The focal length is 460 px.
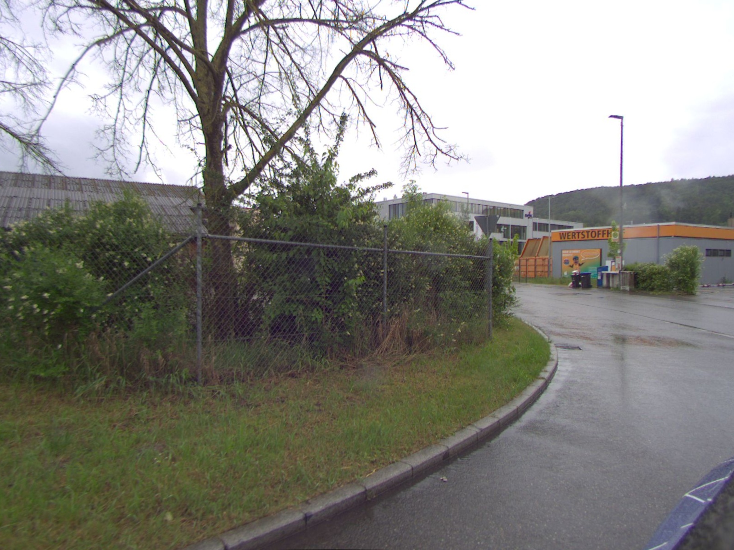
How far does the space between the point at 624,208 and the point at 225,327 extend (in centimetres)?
2863

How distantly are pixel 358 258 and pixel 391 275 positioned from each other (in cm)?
84

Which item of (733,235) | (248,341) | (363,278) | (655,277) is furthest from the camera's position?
(733,235)

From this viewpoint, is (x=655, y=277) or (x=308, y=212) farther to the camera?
(x=655, y=277)

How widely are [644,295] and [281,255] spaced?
22.9 metres

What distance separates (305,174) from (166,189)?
250 cm

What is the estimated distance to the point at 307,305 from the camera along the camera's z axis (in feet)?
22.2

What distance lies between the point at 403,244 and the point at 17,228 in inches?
229

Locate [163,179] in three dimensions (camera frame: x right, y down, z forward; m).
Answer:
(-3.58, -1.61, 7.76)

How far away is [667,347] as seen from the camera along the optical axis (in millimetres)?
9402

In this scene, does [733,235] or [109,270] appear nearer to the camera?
[109,270]

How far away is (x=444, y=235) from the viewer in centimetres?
970

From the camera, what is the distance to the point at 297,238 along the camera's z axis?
675cm

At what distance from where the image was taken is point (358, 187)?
6.21 m

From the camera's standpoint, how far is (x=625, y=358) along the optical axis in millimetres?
8413

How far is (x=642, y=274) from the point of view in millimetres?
27604

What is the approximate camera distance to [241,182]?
6986 millimetres

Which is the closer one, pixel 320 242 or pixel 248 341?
pixel 320 242

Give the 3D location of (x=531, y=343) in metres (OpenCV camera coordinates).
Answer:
(3.15, 1.27, 9.06)

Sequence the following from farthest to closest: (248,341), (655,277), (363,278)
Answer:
1. (655,277)
2. (248,341)
3. (363,278)

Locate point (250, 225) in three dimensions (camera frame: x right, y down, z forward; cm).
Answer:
(-189, -77, 725)

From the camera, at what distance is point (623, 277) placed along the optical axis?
28.8 m

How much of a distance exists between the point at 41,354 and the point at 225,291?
2.47m
